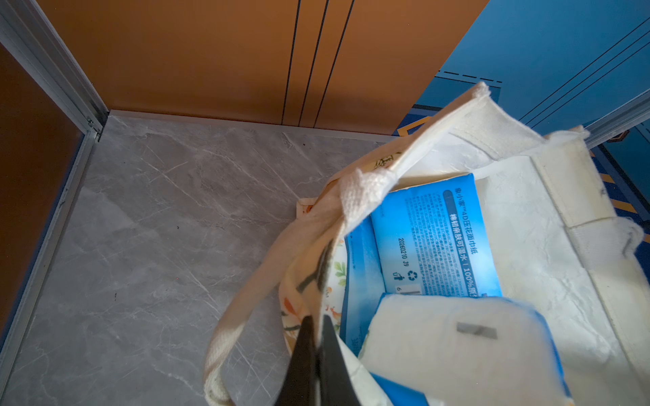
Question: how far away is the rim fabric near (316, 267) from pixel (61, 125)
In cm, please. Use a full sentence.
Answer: A string stretched from pixel (61, 125) to the rim fabric near (316, 267) would measure 50.6 centimetres.

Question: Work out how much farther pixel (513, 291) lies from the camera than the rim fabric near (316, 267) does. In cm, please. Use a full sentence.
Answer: The distance from the camera to pixel (513, 291) minus the distance to the rim fabric near (316, 267) comes out to 11.6 centimetres.

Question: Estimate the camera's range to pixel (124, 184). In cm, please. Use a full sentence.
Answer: Pixel (124, 184) has a depth from the camera of 35.1 centimetres.

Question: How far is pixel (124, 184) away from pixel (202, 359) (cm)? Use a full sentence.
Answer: Measured in 3D, the distance from pixel (124, 184) to pixel (202, 359) is 26.9 centimetres.

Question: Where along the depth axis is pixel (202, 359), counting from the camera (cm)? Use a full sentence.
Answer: The depth of pixel (202, 359) is 28.5 centimetres.

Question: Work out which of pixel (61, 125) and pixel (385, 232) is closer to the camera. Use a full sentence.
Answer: In this photo, of pixel (61, 125) and pixel (385, 232), the one closer to the camera is pixel (385, 232).

